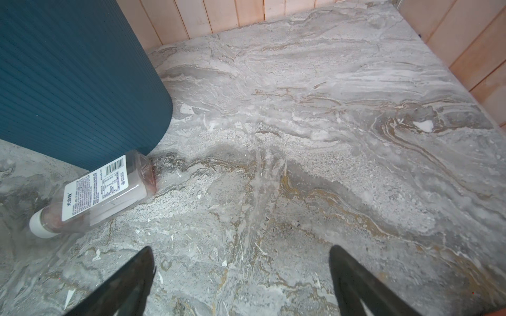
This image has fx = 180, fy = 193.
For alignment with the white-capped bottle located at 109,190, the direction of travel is left.
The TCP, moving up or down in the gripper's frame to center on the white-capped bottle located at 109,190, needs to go 5.6 cm down.
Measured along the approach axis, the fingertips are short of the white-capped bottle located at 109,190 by 12.8 cm.
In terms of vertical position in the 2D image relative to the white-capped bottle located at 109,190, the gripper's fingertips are further down.
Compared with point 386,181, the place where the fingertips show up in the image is lower.
